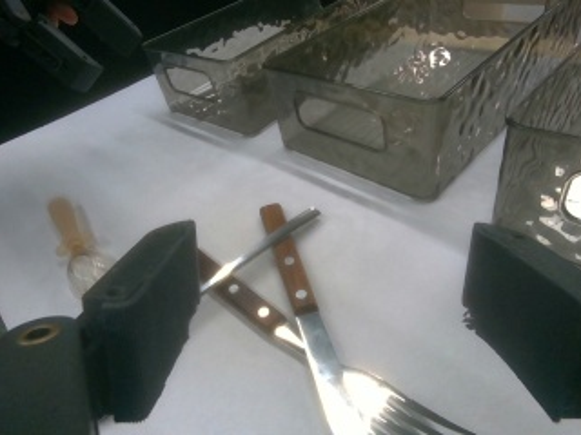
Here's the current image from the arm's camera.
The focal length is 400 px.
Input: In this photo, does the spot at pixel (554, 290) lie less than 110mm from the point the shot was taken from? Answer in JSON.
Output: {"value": true}
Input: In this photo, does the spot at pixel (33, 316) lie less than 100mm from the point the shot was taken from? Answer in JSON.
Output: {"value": false}
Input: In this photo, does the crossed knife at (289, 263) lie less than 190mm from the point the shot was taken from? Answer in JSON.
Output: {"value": false}
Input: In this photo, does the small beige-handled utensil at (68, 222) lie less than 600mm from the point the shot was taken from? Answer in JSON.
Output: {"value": true}
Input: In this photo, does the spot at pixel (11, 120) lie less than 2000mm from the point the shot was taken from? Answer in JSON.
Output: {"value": true}
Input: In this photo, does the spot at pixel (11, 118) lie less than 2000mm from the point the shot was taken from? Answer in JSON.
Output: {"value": true}
